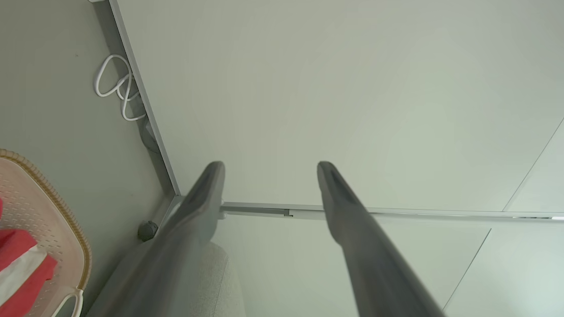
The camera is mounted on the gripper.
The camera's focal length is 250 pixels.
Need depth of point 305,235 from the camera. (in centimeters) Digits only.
101.9

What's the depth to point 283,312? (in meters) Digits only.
1.387

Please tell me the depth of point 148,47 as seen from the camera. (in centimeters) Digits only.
63.6

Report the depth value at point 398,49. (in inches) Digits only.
23.4

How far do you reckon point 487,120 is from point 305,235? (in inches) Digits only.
28.2

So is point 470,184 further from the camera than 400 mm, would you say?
Yep

